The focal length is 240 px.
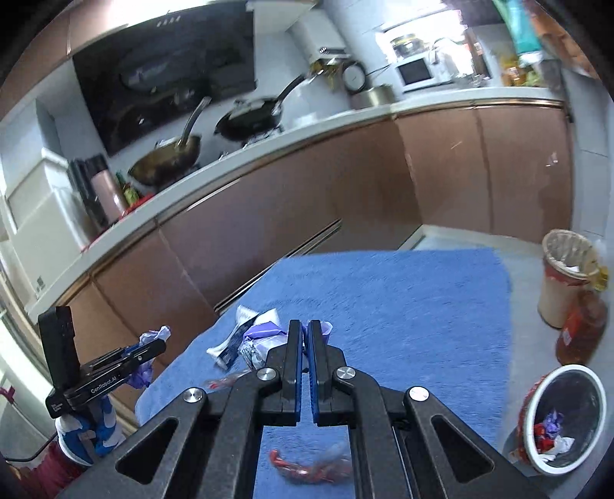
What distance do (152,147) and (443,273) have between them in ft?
4.270

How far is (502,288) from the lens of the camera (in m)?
0.281

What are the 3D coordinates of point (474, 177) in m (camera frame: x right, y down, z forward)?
(0.807, -0.423, 0.837)

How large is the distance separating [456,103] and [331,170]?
2.234ft

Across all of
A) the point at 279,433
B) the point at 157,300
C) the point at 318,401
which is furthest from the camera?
the point at 157,300

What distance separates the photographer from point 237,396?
64 millimetres

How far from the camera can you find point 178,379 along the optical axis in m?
0.418

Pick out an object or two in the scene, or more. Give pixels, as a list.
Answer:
- round bin (564, 415)

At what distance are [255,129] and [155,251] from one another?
2.228 feet

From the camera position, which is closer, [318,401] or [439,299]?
[318,401]

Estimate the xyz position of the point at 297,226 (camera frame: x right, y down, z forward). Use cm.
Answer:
(-1.9, -14.0, 81.0)

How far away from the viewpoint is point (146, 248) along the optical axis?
54.8cm

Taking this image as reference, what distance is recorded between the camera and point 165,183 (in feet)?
2.543

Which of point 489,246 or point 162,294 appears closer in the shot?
point 162,294

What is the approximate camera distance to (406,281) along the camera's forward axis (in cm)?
40.5

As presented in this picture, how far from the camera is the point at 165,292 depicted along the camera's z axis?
0.603 meters

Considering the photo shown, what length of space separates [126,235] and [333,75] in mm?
1663

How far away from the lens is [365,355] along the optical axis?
318 mm
